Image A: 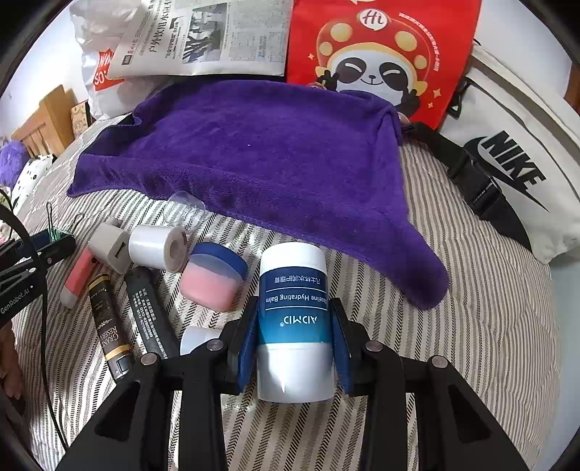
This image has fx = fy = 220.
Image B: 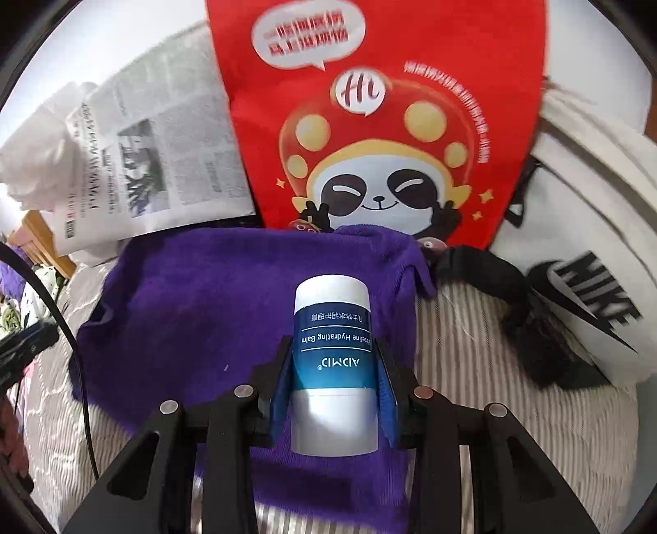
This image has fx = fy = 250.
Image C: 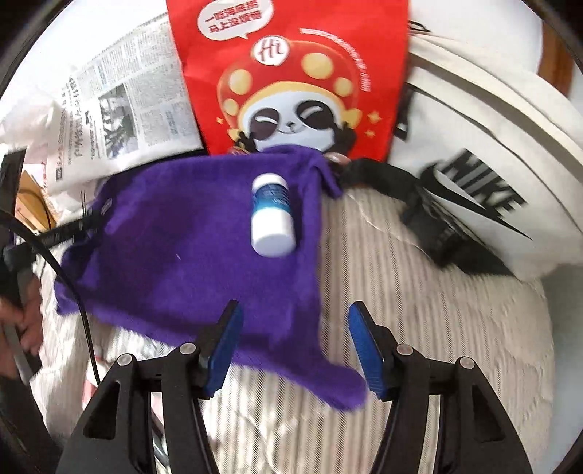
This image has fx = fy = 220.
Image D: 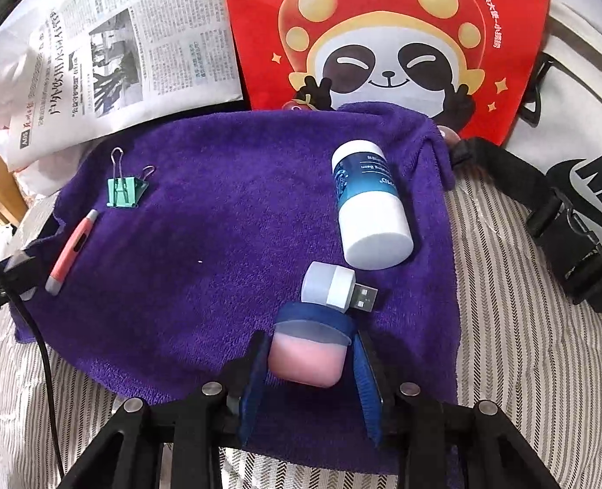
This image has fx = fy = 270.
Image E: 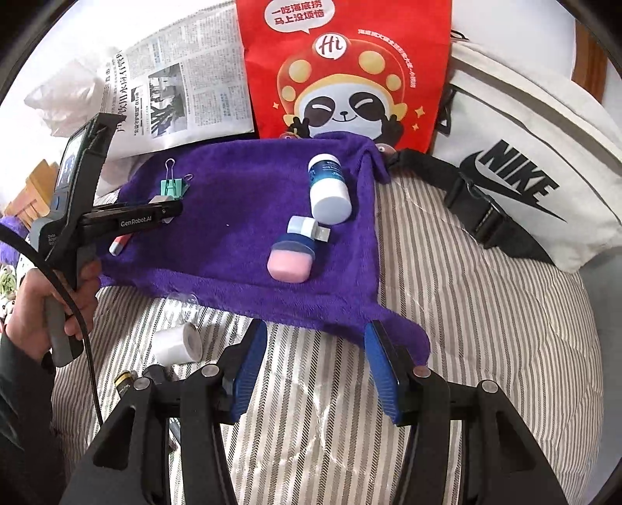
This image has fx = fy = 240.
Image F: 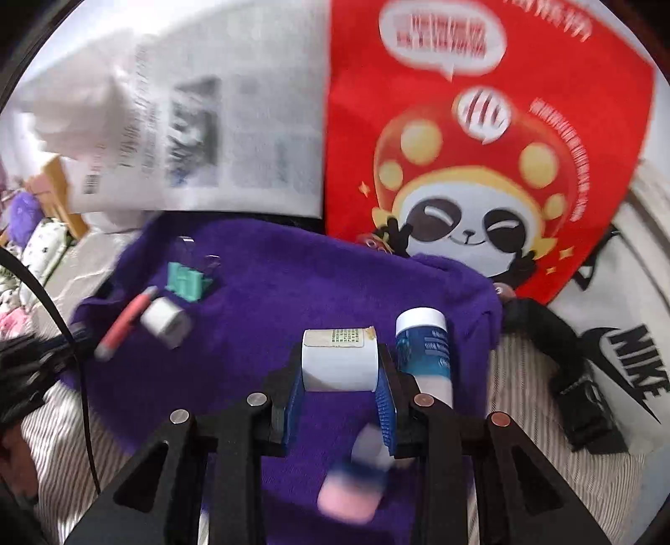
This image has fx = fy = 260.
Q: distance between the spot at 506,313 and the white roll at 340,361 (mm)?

roughly 166 millimeters

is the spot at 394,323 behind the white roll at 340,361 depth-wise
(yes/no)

yes

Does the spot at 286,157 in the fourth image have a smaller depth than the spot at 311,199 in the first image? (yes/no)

no

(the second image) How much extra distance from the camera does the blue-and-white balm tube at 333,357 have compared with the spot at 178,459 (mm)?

roughly 44 millimeters

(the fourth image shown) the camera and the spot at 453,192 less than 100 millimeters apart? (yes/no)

no

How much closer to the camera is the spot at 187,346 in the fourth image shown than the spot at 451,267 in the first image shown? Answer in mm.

23 millimeters

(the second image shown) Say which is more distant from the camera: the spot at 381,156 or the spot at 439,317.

the spot at 439,317

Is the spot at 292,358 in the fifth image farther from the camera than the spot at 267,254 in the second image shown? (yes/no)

no

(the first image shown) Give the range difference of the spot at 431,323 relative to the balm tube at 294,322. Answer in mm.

roughly 37 millimeters

